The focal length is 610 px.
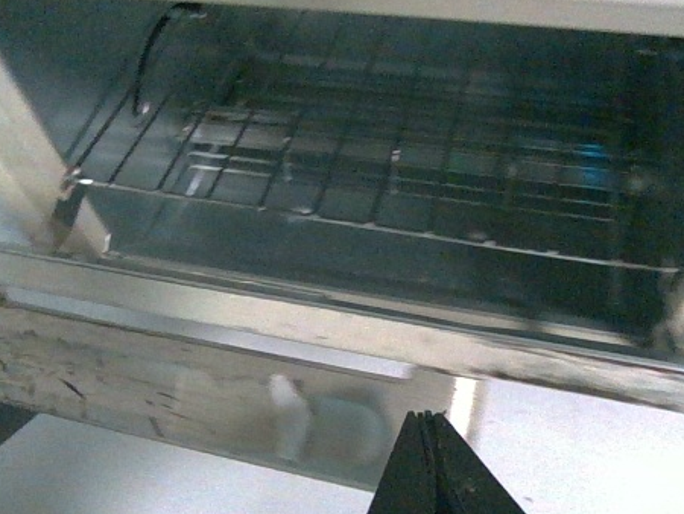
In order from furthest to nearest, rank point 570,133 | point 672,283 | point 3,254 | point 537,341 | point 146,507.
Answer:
point 570,133, point 146,507, point 672,283, point 3,254, point 537,341

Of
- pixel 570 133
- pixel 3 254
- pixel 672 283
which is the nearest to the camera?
pixel 3 254

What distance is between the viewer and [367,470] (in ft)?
0.368

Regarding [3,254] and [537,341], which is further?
[3,254]

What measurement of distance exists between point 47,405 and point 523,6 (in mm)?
133

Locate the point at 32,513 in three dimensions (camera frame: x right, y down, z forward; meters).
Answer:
(-0.143, 0.119, 0.274)

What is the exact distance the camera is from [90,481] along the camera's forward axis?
0.922 feet

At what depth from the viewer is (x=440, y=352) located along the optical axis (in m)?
0.110

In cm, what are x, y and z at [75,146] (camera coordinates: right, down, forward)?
(-12.1, -5.0, 28.0)

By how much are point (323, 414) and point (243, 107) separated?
28.9 cm

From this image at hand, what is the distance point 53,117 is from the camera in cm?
26.3

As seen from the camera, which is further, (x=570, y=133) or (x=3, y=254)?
(x=570, y=133)

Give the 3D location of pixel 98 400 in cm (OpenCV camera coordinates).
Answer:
(-4.9, 2.9, 12.1)

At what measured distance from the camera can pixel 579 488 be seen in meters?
0.259

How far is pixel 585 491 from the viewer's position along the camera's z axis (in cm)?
25.8

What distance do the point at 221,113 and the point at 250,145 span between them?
2.7cm

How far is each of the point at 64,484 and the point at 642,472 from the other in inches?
10.47

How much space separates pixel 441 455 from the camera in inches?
3.33

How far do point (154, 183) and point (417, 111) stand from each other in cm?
15.3

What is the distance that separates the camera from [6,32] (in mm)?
229

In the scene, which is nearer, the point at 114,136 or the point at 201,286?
the point at 201,286

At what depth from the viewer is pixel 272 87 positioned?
1.253 ft
